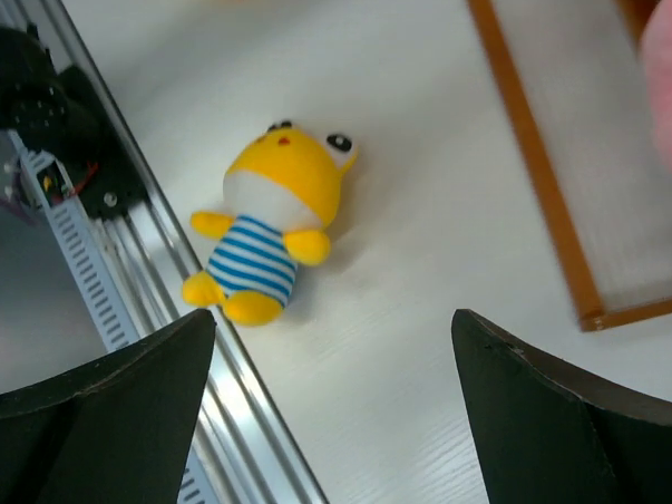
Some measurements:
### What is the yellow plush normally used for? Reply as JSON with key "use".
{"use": "playing or cuddling"}

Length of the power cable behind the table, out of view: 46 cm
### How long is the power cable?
The power cable is 46 cm long.

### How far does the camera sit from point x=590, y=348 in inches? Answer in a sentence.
The camera is 14.7 in from point x=590, y=348.

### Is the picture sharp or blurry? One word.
Blurry

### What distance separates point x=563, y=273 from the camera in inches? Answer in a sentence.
It's 14.7 in away.

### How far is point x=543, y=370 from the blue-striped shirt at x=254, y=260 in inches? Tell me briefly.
Just about 11.9 in.

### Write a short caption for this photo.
A yellow frog-like toy lies on a white table below a robot gripper.

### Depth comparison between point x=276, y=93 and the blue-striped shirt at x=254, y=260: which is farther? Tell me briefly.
Probably point x=276, y=93.

